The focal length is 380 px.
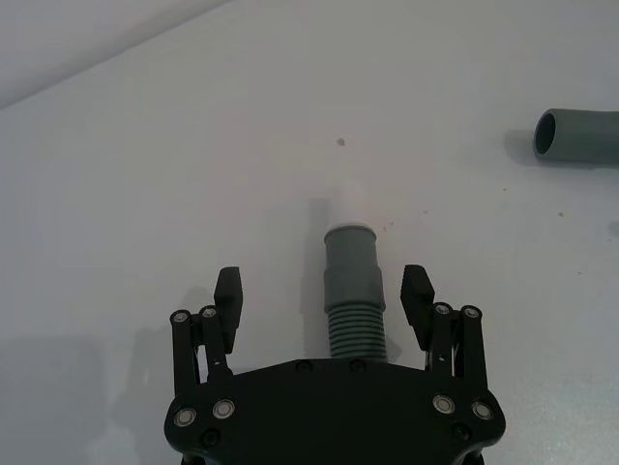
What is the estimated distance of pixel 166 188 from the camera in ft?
0.752

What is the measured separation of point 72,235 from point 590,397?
0.281m

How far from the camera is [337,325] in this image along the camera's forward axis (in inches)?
6.03

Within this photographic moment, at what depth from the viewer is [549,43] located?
323mm

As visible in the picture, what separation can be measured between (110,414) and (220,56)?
0.812 feet

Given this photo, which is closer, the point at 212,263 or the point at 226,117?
the point at 212,263

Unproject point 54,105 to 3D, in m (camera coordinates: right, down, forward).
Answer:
(-0.173, -0.088, 0.257)

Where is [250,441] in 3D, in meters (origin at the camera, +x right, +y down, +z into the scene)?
(-0.014, 0.049, 0.090)

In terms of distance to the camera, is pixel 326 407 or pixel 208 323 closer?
pixel 326 407

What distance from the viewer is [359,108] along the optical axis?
0.881 ft

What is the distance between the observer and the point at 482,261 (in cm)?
21.5

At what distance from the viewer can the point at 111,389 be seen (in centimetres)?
17.4

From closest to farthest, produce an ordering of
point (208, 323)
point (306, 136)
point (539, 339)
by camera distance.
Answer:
point (208, 323) → point (539, 339) → point (306, 136)

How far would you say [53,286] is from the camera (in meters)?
0.196

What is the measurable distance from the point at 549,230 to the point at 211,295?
20.2 centimetres

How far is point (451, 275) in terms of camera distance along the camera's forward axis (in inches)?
8.20

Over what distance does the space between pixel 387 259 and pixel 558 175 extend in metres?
0.137

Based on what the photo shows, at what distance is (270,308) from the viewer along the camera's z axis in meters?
0.195

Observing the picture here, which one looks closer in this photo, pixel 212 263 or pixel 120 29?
pixel 212 263

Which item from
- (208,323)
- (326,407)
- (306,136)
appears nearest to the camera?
(326,407)

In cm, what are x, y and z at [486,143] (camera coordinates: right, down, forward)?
(12.1, -6.2, 25.9)

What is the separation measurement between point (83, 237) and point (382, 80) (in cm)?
22.8

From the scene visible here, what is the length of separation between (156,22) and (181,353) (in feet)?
0.885
